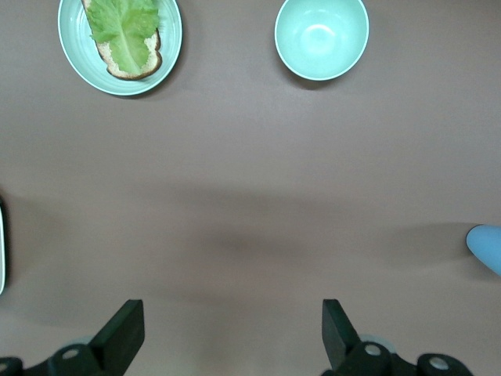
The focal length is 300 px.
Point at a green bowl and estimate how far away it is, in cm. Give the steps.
Position in the image: (321, 38)
Edge pixels: (275, 40), (367, 40)
Size in pixels = 367 - 275 = 92 px
Physical size ≈ 13.5 cm
Depth = focal length × physical size / size in pixels = 300 × 13.5 / 92 = 44.0 cm
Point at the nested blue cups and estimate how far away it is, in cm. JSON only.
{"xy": [487, 244], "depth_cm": 48.1}
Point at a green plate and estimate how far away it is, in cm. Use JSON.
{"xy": [74, 59], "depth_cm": 48.9}
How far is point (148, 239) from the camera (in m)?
0.567
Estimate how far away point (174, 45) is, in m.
0.486
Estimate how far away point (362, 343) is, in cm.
11.0
